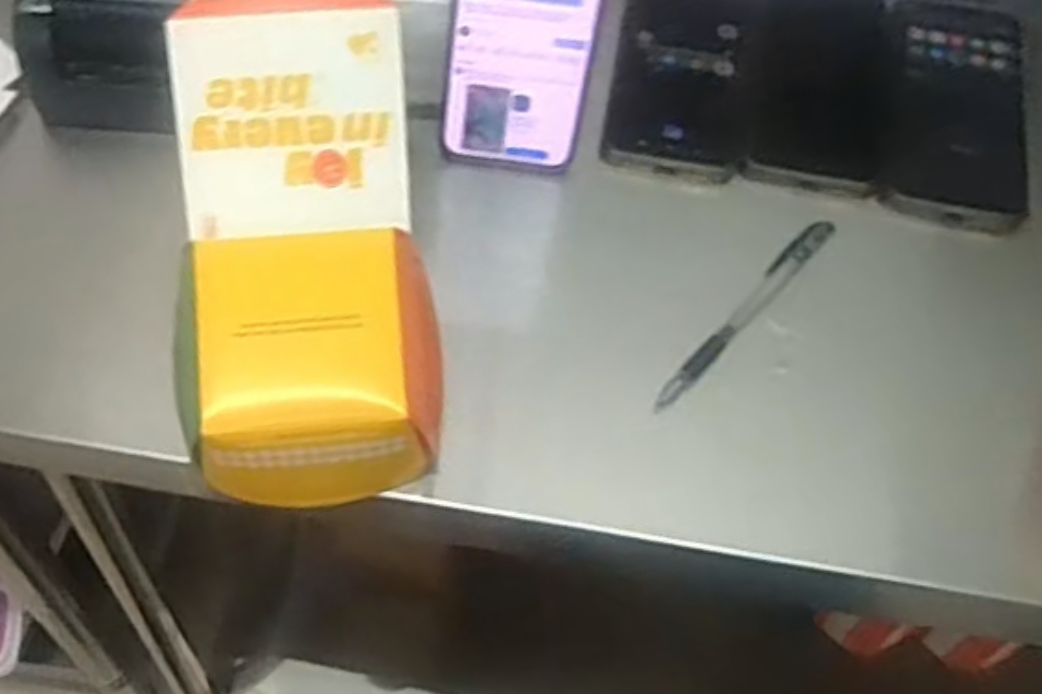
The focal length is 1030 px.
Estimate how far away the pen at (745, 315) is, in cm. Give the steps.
Edge pixels: (828, 220), (653, 410)
Actual size parallel to the image plane ≈ 13.6 cm
Size in pixels = sqrt((828 - 653)^2 + (410 - 220)^2) = 258 px
Distance = focal length * actual size / size in pixels = 1030 * 13.6 / 258 = 54.3 cm
